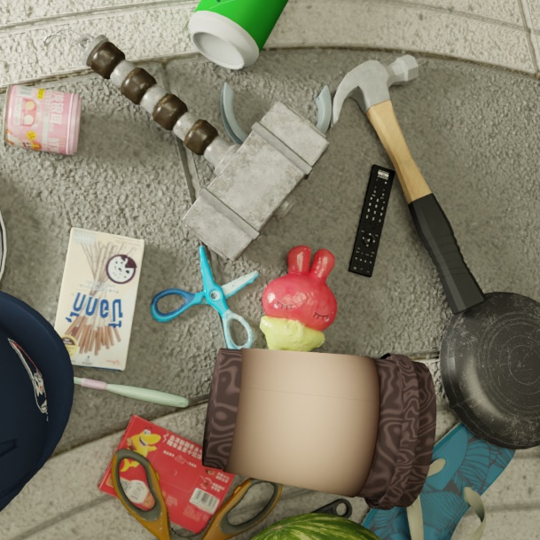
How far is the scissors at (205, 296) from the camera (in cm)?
94.3
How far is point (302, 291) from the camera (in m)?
0.933
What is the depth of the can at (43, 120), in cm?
88.2
